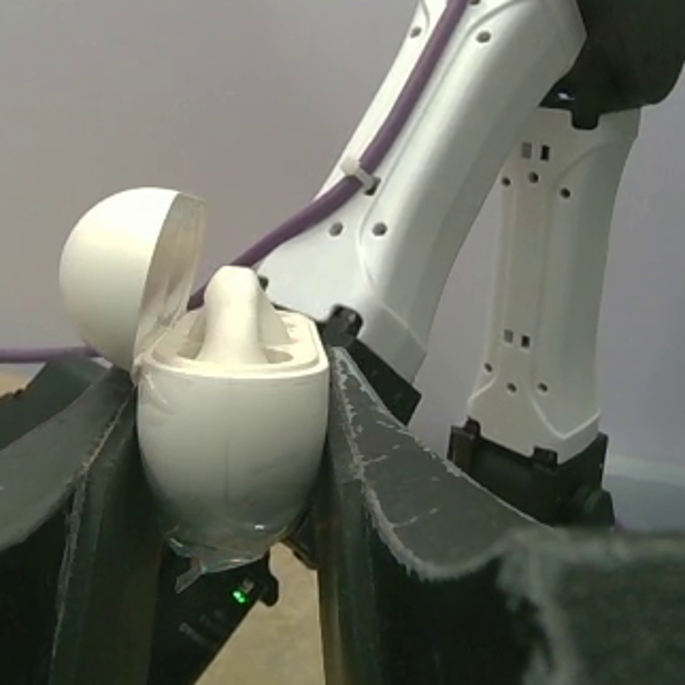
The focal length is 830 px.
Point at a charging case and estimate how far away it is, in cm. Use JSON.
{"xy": [228, 371], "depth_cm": 11.2}
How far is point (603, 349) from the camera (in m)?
0.77
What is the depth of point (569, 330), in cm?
44.5
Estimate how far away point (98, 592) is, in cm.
8.2
